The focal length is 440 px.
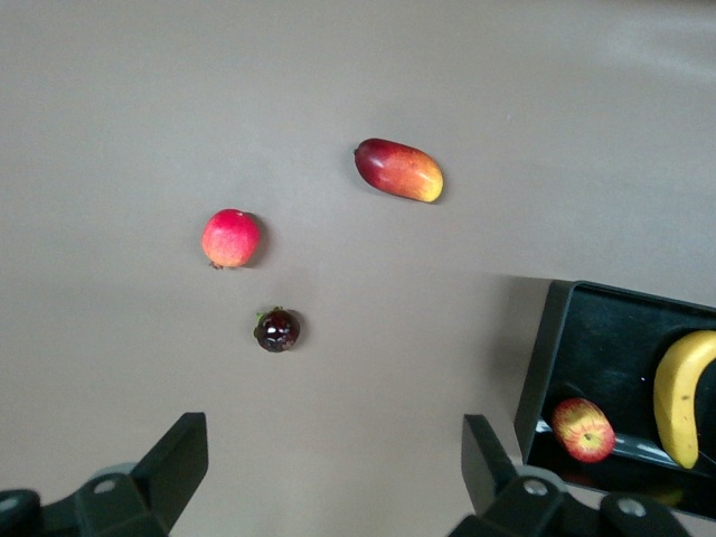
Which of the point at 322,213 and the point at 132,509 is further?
the point at 322,213

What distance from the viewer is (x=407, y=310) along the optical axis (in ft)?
2.024

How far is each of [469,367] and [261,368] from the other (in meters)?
0.307

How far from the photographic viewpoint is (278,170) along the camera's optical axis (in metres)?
0.619

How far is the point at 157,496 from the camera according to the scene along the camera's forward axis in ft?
0.380

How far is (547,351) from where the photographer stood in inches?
20.89

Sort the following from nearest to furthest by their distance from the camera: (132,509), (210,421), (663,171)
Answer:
(132,509), (663,171), (210,421)

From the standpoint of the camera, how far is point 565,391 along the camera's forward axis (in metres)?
0.601

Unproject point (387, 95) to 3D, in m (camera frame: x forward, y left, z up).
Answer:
(0.590, -0.036, 0.242)

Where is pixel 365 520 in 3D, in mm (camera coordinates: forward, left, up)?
(657, -6, -377)

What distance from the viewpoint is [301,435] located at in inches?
25.82

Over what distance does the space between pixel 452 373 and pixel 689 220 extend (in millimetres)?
369

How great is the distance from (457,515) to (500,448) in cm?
60.5

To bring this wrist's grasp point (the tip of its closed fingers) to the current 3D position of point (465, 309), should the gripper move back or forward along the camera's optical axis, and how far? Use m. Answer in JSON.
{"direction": "forward", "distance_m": 0.443}

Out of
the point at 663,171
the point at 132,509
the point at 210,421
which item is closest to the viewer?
the point at 132,509

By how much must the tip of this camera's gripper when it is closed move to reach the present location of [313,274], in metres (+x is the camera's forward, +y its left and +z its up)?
(0.464, 0.059, 0.060)

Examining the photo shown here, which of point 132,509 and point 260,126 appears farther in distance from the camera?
point 260,126

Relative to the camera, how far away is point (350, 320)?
629 mm

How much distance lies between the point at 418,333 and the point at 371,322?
0.069 metres

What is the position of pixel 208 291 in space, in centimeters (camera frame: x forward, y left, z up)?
(65.0, 23.0, -2.7)

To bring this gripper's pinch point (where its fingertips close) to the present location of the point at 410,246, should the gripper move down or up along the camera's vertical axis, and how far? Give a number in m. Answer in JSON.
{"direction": "up", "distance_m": 0.099}

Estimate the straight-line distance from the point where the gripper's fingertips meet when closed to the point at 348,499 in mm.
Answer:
567

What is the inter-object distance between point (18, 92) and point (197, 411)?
559mm

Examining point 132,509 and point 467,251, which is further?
point 467,251

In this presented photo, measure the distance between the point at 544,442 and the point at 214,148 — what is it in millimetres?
622

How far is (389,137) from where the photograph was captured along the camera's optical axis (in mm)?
595

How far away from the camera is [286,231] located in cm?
62.6
